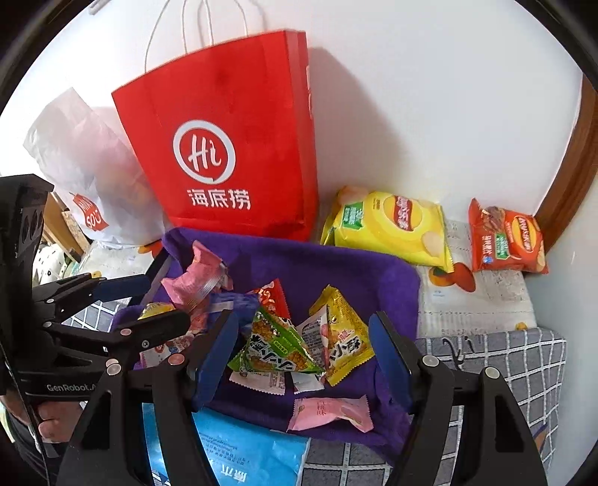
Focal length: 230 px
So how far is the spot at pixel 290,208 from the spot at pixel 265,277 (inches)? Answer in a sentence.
The straight-line distance between the spot at pixel 290,208 and the spot at pixel 265,277 is 3.7 inches.
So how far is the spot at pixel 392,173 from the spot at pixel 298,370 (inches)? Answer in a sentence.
The straight-line distance between the spot at pixel 392,173 and the spot at pixel 298,370 is 11.7 inches.
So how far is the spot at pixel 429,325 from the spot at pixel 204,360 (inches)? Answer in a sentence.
The straight-line distance between the spot at pixel 429,325 and the spot at pixel 204,360 is 9.8 inches.
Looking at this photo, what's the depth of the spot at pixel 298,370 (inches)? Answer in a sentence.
Looking through the camera, the spot at pixel 298,370 is about 6.7 inches away.
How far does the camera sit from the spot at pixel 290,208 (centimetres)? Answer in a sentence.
The z-distance from the camera to the spot at pixel 290,208 is 26.0 centimetres.
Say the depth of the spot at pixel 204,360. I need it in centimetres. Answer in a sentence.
In this image, the depth of the spot at pixel 204,360 is roughly 7.3 centimetres.
